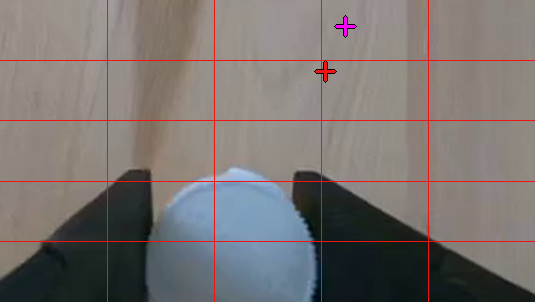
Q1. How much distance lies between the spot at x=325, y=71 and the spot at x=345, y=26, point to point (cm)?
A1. 1.5

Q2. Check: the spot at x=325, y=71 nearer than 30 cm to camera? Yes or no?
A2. yes

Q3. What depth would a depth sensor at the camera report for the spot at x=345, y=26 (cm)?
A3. 17.9

